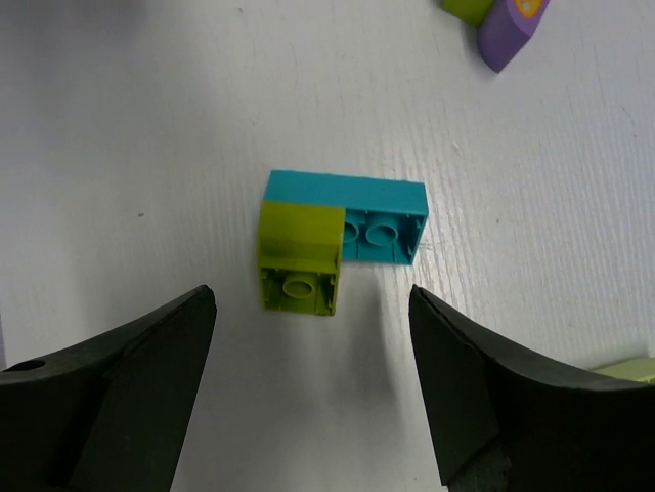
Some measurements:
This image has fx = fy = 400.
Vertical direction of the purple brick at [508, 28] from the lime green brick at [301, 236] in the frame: up
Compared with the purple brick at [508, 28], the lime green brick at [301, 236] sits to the left in the photo.
